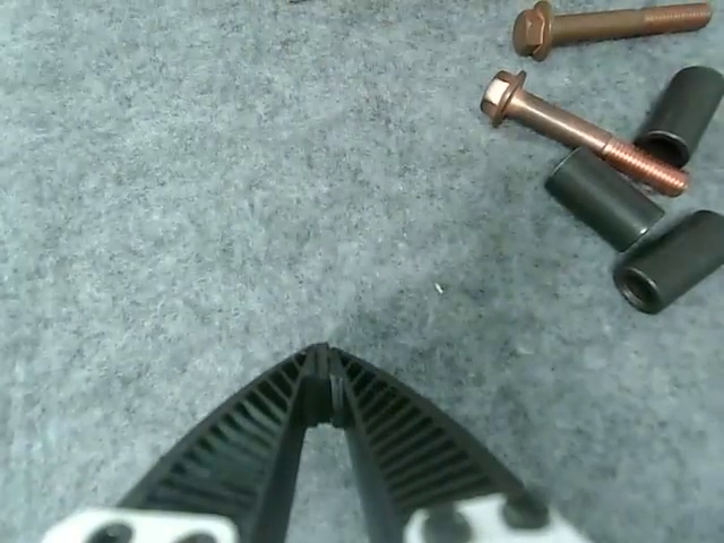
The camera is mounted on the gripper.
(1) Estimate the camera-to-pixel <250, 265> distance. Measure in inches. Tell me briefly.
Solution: Estimated at 7.2 in.
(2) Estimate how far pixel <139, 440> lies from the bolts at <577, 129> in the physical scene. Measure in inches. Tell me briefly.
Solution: Roughly 7.1 in in a straight line.
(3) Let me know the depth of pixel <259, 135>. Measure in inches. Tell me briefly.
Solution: 8.0 in, roughly.
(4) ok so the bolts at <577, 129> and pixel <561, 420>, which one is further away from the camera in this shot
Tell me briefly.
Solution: The bolts at <577, 129>, by depth.
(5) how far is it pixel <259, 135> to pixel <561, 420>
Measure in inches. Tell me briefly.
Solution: That's roughly 5.9 in.
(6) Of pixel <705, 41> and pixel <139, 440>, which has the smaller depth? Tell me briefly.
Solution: It looks like pixel <139, 440> is nearer.
